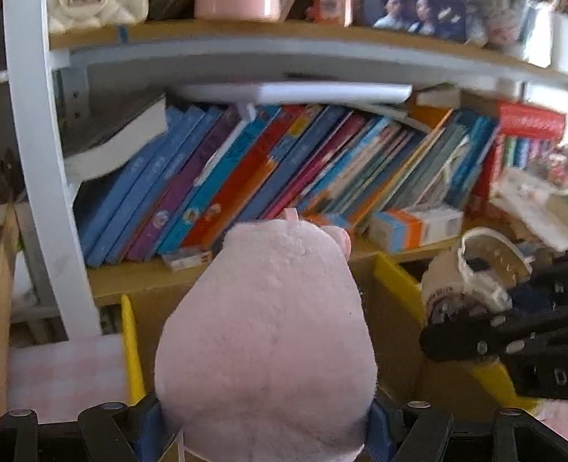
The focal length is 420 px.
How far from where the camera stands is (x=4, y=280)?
372 millimetres

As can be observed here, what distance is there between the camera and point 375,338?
40.7cm

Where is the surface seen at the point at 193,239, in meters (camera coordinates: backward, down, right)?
(-0.533, 0.010, -0.116)

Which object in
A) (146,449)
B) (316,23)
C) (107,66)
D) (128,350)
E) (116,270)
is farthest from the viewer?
(107,66)

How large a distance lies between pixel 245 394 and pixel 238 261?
4.2 centimetres

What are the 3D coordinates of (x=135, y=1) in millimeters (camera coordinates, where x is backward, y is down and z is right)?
(-345, -225, -138)

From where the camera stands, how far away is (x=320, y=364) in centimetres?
10.6

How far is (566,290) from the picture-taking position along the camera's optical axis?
0.528 ft

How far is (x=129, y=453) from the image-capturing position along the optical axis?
70 millimetres

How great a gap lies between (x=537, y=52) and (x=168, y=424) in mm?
638

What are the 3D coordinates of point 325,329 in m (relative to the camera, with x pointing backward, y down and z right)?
(-0.111, 0.026, 0.011)

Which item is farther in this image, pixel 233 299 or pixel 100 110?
pixel 100 110

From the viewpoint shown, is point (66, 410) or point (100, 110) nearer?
point (66, 410)

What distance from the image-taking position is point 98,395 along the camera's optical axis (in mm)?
361

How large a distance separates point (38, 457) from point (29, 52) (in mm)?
371

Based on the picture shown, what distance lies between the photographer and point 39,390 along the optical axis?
0.356 metres

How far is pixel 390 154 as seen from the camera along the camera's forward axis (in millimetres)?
591

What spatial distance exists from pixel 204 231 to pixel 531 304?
42.9 cm

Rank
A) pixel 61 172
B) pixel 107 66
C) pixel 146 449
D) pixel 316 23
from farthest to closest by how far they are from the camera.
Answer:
pixel 107 66, pixel 316 23, pixel 61 172, pixel 146 449

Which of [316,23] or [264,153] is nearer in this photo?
[316,23]

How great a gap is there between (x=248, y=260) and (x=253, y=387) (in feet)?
0.131

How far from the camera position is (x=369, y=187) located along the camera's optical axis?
59.5cm

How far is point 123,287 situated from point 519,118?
28.04 inches
